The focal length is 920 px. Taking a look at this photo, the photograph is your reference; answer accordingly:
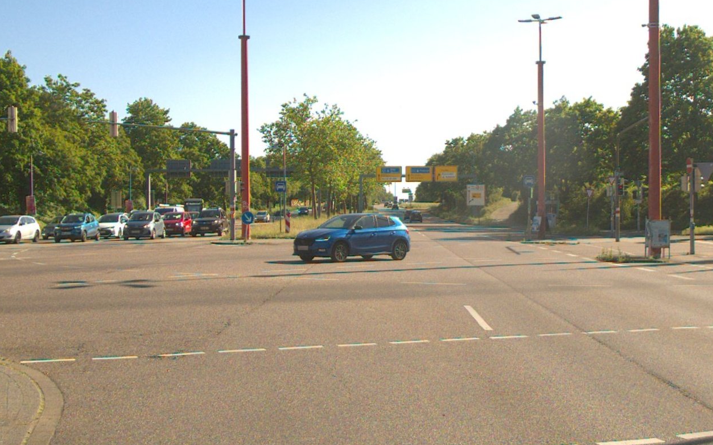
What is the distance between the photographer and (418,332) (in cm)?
1203

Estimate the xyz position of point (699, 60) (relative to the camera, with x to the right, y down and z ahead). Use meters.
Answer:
(23.92, -10.80, 63.32)

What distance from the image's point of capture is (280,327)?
40.9ft

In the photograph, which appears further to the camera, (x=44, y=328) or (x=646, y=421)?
(x=44, y=328)

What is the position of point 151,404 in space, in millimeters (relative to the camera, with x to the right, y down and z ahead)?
(-1680, 1425, 7592)

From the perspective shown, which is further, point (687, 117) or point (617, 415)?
point (687, 117)

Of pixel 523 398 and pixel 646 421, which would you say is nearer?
pixel 646 421

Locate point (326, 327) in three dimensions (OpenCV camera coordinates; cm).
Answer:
(-41, 136, 1252)

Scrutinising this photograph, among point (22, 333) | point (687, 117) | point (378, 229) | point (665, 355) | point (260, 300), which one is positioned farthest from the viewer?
point (687, 117)

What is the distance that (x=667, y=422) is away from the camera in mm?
6849

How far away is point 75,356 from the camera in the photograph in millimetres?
10188

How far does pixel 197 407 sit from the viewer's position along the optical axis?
7.58 m

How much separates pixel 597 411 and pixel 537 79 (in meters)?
49.0

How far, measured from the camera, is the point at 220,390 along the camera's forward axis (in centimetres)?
825

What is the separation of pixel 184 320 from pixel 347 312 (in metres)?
2.53

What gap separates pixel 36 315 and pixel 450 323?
6167 mm

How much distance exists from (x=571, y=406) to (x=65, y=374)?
485 centimetres

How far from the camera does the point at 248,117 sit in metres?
48.0

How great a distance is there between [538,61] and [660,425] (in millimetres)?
49649

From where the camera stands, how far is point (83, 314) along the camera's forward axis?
45.7 feet

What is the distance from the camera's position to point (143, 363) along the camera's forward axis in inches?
382

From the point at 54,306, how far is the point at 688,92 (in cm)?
5628

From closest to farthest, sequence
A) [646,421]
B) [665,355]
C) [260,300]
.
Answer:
1. [646,421]
2. [665,355]
3. [260,300]
